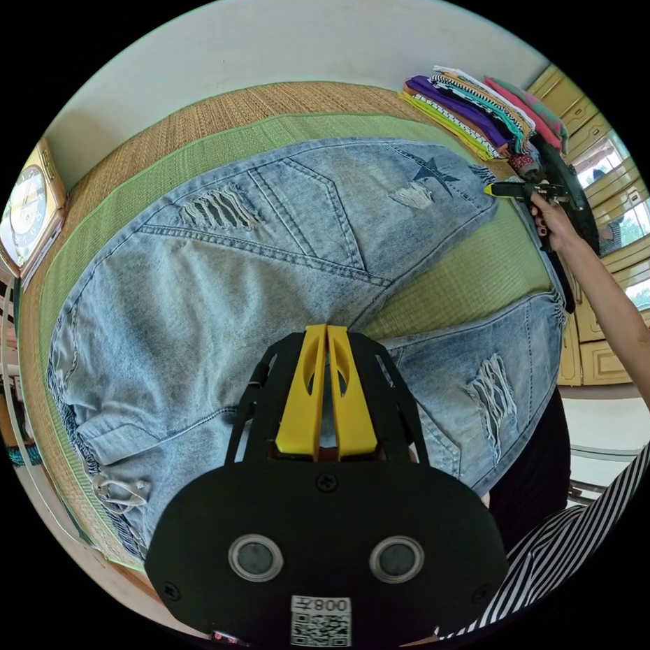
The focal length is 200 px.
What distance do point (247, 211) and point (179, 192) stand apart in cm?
12.4

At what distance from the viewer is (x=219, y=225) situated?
0.20m

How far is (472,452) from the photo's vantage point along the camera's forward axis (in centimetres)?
19.2

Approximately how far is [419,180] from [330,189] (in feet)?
0.56

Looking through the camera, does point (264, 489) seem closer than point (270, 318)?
Yes

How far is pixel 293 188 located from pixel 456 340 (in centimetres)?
29.1

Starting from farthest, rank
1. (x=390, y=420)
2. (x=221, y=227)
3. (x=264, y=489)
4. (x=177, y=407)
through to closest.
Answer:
(x=221, y=227) → (x=177, y=407) → (x=390, y=420) → (x=264, y=489)

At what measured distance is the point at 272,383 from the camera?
82 millimetres

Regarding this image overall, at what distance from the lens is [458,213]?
0.27 meters

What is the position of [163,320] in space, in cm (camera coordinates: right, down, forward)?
(-17.3, -0.7, 16.8)

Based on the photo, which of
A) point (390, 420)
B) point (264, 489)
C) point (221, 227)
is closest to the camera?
point (264, 489)

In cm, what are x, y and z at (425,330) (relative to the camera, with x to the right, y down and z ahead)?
(11.9, 0.6, 21.4)

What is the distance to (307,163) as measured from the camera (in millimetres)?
236

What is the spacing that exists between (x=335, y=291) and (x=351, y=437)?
0.16 m

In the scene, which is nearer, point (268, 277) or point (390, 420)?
point (390, 420)

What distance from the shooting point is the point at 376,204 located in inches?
9.32

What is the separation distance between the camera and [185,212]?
19.5cm

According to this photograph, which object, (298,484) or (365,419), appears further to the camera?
(365,419)

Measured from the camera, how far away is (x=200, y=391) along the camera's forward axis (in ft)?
0.52

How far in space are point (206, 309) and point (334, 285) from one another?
135 millimetres

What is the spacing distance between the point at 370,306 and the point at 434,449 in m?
0.19

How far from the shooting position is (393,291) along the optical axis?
0.21 m

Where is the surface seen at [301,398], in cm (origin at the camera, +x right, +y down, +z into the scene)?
(-1.0, 3.0, 7.6)
